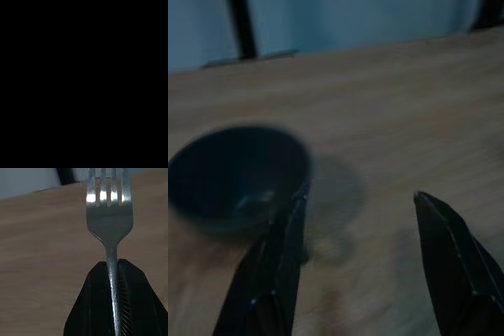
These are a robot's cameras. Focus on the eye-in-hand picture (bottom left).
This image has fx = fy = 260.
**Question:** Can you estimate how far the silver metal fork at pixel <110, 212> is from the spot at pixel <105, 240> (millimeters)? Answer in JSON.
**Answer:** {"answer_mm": 17}

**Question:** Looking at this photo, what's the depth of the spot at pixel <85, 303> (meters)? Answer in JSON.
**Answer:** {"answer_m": 0.078}

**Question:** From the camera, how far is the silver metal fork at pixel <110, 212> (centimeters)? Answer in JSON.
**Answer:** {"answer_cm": 12.5}

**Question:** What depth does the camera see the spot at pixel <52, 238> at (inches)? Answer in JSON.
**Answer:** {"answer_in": 14.0}

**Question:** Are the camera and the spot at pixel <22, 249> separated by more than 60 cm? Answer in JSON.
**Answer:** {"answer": false}

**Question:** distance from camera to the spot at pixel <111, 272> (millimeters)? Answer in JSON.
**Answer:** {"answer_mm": 98}

